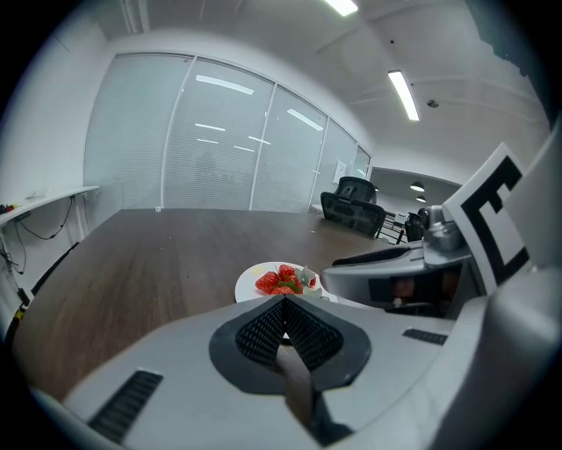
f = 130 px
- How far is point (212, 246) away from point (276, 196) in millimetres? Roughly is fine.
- Roughly 1694 mm.
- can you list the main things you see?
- plate of red fruit, brown table, black chairs, glass partition, ceiling lights, gripper
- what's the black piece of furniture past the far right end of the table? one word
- chair
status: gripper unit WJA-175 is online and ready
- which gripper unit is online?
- unit WJA-175
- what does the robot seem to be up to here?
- it seems to be reaching toward a plate of red food on a table.
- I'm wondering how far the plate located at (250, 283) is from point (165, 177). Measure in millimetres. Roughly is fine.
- Roughly 1675 mm.
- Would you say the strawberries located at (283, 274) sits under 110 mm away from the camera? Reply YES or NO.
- NO.
